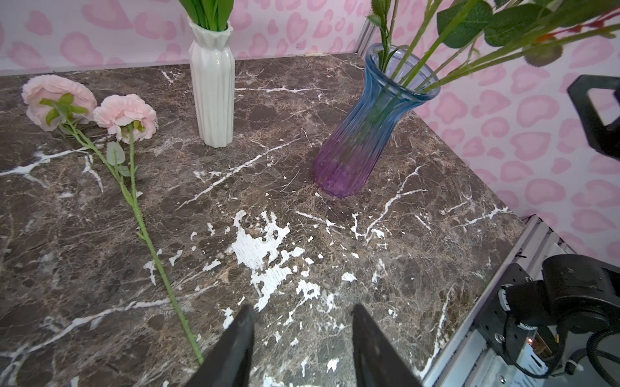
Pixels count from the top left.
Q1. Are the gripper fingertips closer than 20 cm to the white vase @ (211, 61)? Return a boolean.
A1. false

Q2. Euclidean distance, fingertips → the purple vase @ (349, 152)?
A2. 10.9 in

